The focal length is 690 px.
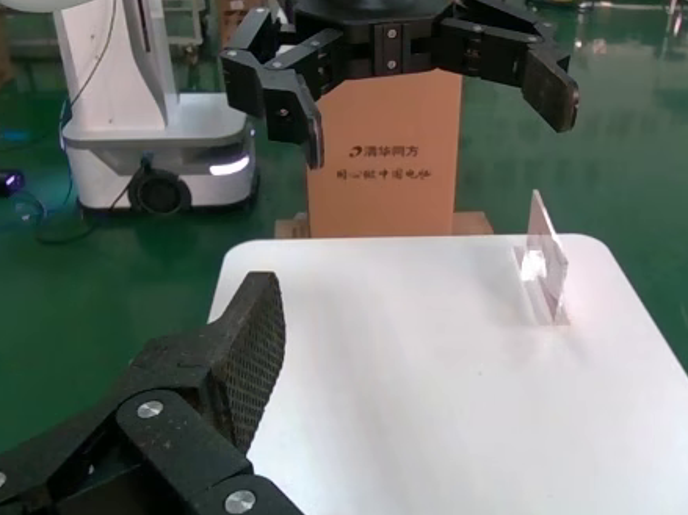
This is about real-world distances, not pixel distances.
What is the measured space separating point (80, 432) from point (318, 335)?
76.3cm

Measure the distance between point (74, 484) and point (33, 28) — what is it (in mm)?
4264

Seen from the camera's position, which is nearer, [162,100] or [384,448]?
[384,448]

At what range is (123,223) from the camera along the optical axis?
2.361m

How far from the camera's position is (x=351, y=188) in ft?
5.656

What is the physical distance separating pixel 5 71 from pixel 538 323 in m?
3.479

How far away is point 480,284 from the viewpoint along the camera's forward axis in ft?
3.004

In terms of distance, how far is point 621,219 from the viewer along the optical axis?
226.8 cm

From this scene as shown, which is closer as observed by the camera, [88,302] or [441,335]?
[441,335]

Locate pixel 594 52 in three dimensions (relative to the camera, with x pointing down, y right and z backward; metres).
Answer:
(-1.173, 1.424, -3.712)

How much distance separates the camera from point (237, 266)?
1.012 metres

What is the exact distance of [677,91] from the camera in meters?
3.168

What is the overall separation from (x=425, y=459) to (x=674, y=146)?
97.91 inches

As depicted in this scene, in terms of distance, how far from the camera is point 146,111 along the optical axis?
7.395 feet

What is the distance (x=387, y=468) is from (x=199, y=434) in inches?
24.20

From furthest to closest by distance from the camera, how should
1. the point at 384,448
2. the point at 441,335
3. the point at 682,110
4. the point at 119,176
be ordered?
the point at 682,110, the point at 119,176, the point at 441,335, the point at 384,448

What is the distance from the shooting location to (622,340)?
30.99 inches

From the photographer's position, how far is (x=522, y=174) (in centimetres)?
261.0

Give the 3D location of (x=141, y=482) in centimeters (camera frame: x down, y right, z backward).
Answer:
(3.2, -2.8, -10.2)

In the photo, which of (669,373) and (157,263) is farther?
(157,263)

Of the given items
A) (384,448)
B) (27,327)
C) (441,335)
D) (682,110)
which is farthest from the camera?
(682,110)

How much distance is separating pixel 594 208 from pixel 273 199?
1133 millimetres

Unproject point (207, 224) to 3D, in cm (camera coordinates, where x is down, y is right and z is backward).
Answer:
(-10.6, -42.5, -230.6)
